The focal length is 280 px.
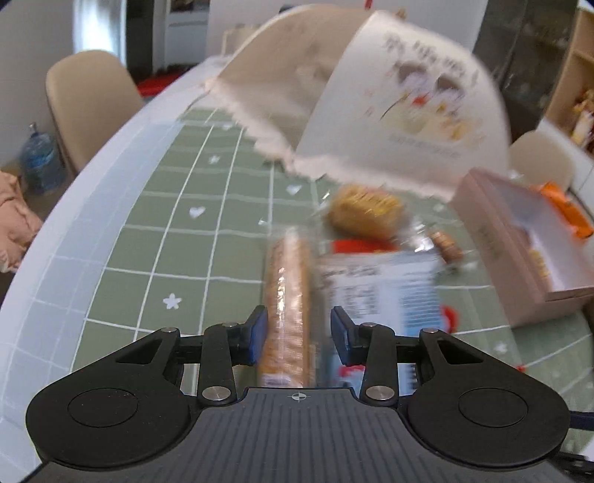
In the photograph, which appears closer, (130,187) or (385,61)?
(130,187)

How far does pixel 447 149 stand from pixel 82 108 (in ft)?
2.931

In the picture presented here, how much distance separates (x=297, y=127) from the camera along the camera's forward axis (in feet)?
1.293

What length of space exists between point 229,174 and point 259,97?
0.276 meters

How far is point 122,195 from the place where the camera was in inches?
10.22

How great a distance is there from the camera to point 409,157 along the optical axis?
0.347 metres

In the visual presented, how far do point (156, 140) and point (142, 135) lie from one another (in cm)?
3.3

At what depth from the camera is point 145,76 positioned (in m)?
2.741

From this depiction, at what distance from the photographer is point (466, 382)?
0.188 feet

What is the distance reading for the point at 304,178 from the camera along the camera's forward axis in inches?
12.63

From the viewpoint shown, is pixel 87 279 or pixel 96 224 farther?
pixel 96 224

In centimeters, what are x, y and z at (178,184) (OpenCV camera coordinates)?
(-13.2, -6.8, 28.3)

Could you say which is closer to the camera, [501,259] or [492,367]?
[492,367]

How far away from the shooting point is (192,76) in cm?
59.1

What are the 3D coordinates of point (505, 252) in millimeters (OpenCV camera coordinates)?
(227, 7, 242)

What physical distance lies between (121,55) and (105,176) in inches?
118.28

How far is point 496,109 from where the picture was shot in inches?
13.14
